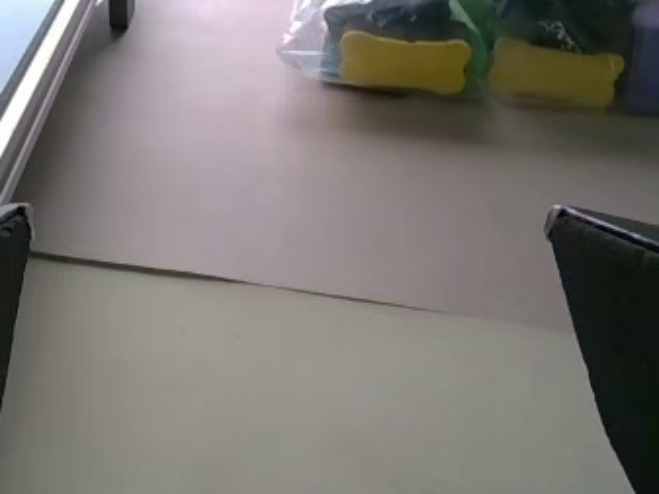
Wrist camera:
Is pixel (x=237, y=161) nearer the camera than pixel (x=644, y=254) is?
No.

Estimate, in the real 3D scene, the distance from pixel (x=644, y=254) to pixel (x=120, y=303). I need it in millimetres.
210

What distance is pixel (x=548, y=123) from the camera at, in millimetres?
396

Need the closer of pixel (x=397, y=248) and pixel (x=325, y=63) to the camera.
pixel (x=397, y=248)

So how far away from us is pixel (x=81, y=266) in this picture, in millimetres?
279

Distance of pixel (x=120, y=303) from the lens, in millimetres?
266

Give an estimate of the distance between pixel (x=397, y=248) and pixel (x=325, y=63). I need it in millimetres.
143

